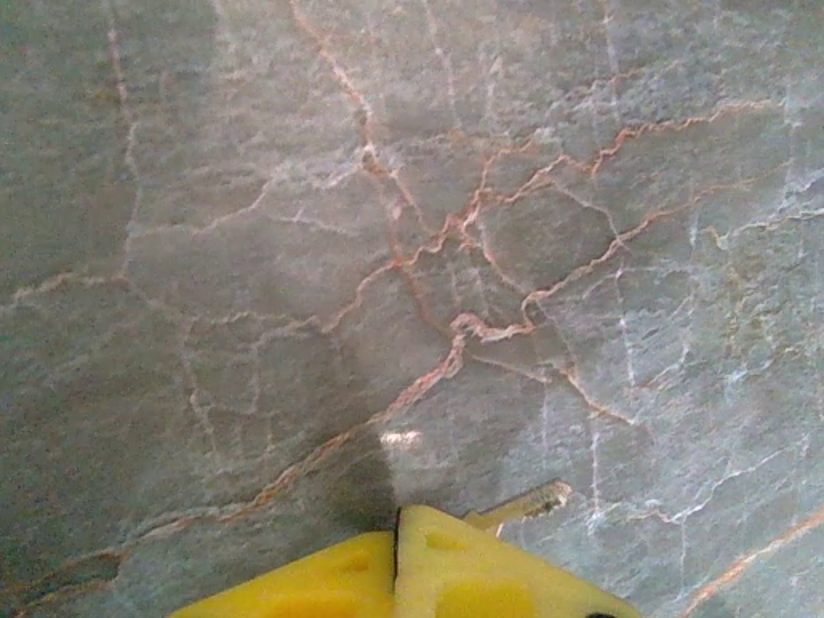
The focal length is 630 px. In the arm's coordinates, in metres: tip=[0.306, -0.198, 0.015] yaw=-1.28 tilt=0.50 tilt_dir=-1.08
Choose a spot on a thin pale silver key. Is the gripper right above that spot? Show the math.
Thin pale silver key: at (532, 500)
Going straight down, the gripper lands at: (384, 530)
Gap right in the image ≈ 0.028 m
Gap up in the image ≈ -0.004 m
Image right, in the arm's axes = (cos(yaw), sin(yaw)) = (cos(-1.28), sin(-1.28)) = (0.287, -0.958)
Image up, in the arm's axes = (-sin(yaw), cos(yaw)) = (0.958, 0.287)
Move = gap right * image right + gap up * image up = 0.028 * (0.287, -0.958) + (-0.004) * (0.958, 0.287) = (0.004, -0.028) m
New position = tip + move = (0.306, -0.198) + (0.004, -0.028) = (0.310, -0.226) m
Distance to move = sqrt(0.004^2 + (-0.028)^2) = 0.028 m
Lined up (within 0.02 m)? 0.028 >= 0.02, so no
